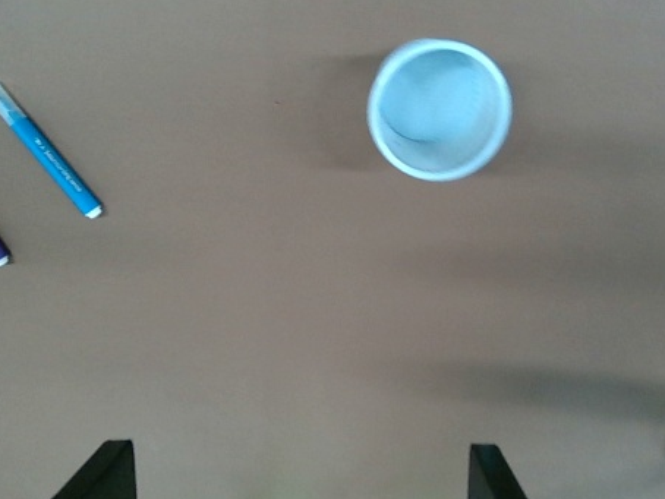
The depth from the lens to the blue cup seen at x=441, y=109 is 0.455 m.
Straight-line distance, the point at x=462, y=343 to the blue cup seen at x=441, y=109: 0.226 m.
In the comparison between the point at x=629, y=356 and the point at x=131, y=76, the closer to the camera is the point at x=131, y=76.
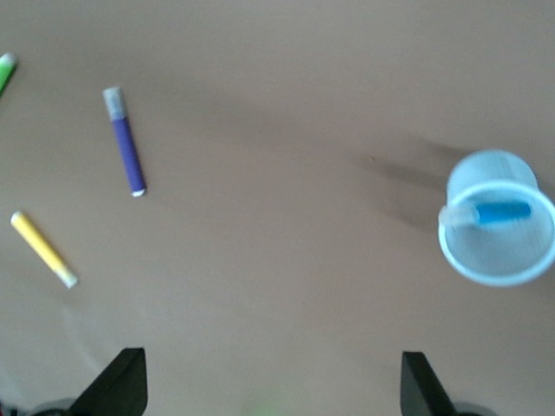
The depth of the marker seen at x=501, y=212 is 0.363 m.
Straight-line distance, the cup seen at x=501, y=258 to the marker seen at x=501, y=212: 0.042 m.
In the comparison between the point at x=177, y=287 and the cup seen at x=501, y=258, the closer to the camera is the cup seen at x=501, y=258.
